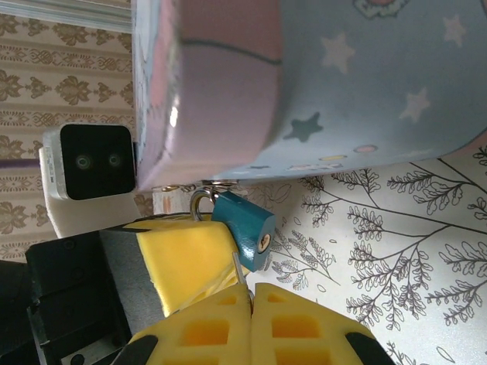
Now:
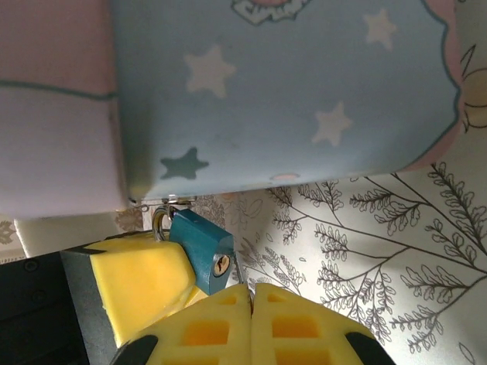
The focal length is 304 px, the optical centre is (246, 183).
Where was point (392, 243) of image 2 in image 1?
[431, 222]
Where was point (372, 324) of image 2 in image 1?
[406, 300]
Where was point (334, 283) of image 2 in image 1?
[367, 262]
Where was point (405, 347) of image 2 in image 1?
[440, 320]
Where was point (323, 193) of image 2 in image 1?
[358, 176]
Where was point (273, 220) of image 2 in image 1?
[302, 204]
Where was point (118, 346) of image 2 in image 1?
[162, 313]
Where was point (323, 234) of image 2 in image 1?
[356, 216]
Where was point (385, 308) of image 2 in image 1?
[421, 284]
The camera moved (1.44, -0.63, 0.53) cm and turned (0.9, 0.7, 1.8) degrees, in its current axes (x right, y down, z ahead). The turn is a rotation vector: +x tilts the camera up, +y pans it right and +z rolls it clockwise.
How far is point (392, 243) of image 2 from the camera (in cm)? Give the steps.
Match in image 1: (431, 222)
Lens distortion: small
Corrected for the turn = (431, 222) rotated by (-0.9, -0.7, -1.8) degrees = (428, 221)
Disparity in x = 428 − 392 = 36 px
Pixels from centre = 428 − 246 = 182 px
Depth = (focal length × move right − pixels from centre × move ahead) ÷ disparity = (304 × 1.44 − 182 × 0.53) ÷ 36 = (437.76 − 96.46) ÷ 36 = 341.3 ÷ 36 = 9.5 cm
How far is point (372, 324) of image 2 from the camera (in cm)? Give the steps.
Match in image 1: (406, 300)
Lens distortion: small
Corrected for the turn = (406, 300) rotated by (-0.9, -0.7, -1.8) degrees = (406, 300)
Disparity in x = 406 − 372 = 34 px
Pixels from centre = 406 − 246 = 160 px
Depth = (focal length × move right − pixels from centre × move ahead) ÷ disparity = (304 × 1.44 − 160 × 0.53) ÷ 34 = (437.76 − 84.8) ÷ 34 = 352.96 ÷ 34 = 10.4 cm
